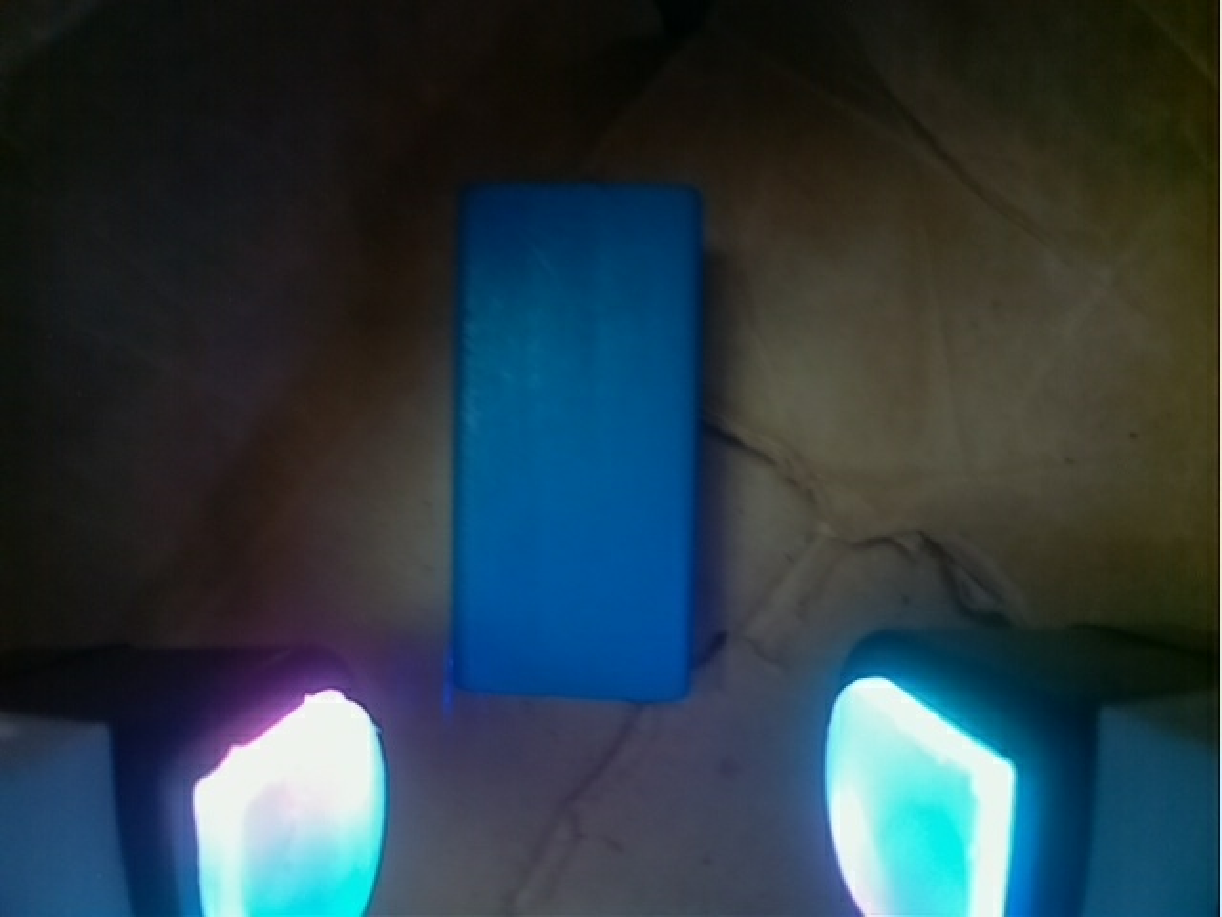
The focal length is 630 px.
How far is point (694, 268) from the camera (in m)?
0.081
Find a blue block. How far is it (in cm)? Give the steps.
Position in the image: (579, 276)
Endpoints: (570, 696), (581, 186)
Size in pixels = √((581 − 570)² + (696 − 186)²) = 510 px
Actual size ≈ 6.7 cm
Distance = focal length × actual size / size in pixels = 630 × 6.7 / 510 = 8.3 cm
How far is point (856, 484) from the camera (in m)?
0.098
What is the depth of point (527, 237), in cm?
8.2
